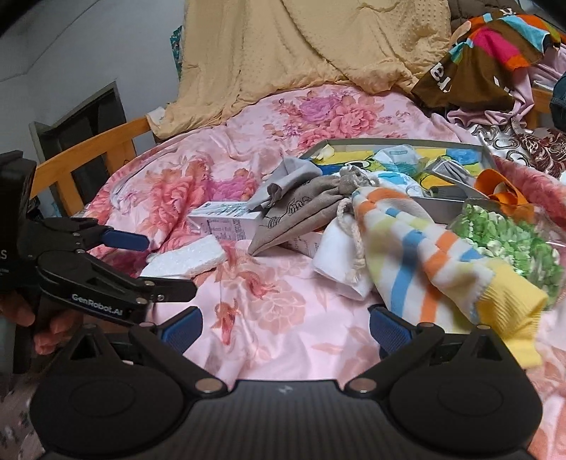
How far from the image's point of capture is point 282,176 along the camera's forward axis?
13.17 inches

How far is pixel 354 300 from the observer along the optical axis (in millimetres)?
228

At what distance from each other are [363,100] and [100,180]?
6.724ft

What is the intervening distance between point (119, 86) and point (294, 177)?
5.728 ft

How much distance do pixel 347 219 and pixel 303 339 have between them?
0.114 m

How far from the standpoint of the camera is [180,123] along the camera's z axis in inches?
30.34

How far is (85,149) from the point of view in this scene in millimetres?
498

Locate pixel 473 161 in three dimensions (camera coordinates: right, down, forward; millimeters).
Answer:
(361, -162, 393)

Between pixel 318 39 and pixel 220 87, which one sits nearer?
pixel 318 39

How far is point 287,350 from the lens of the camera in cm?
19.9

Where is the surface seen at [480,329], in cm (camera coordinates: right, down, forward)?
(7.2, 3.1, 7.4)

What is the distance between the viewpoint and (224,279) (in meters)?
0.250

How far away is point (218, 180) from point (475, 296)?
48.1cm

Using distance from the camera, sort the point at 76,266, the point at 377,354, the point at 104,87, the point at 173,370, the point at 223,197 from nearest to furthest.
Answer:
1. the point at 173,370
2. the point at 76,266
3. the point at 377,354
4. the point at 223,197
5. the point at 104,87

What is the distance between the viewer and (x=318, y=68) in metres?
0.757

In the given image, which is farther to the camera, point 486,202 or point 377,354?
point 486,202

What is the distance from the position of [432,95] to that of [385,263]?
696 millimetres

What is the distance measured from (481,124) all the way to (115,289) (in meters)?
0.749

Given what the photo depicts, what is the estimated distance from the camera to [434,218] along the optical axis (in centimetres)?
28.3

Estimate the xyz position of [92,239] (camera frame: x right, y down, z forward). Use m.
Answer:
(-0.185, -0.006, 0.200)

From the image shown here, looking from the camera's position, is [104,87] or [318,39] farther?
[104,87]

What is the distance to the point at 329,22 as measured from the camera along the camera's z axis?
0.776 metres

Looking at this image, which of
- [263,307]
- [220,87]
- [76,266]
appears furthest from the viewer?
[220,87]
